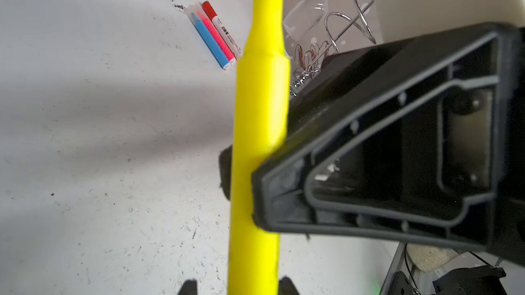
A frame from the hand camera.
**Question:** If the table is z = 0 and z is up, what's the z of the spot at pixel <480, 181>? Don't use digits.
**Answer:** twenty-two centimetres

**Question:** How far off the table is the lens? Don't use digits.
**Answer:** twenty-three centimetres

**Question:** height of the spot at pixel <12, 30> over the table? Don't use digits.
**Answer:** zero centimetres

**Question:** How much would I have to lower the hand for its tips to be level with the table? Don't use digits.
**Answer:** fifteen centimetres

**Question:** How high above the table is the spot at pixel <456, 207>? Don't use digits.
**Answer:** twenty-two centimetres

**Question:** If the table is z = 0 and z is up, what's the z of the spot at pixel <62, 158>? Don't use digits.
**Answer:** zero centimetres

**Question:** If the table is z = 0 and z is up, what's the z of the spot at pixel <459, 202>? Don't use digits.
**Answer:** twenty-two centimetres

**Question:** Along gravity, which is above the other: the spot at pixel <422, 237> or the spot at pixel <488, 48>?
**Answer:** the spot at pixel <488, 48>

